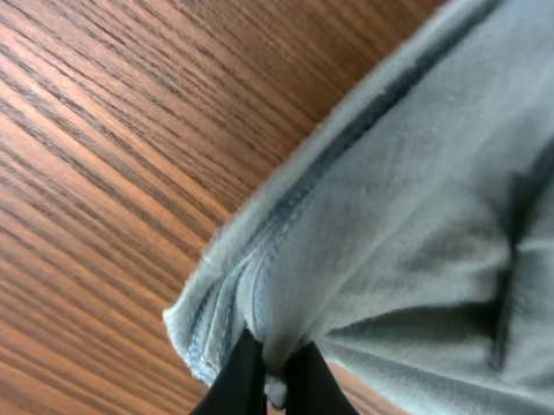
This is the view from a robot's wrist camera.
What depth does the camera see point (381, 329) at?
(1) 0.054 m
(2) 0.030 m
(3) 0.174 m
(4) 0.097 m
(4)
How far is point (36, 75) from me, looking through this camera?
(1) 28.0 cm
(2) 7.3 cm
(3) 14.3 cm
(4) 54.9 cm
(2)
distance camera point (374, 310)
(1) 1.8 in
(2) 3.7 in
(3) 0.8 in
(2)
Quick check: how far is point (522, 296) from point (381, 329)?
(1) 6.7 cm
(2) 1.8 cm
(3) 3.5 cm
(3)
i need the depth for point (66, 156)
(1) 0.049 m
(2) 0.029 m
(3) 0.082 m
(3)
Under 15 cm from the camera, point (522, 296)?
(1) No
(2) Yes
(2)
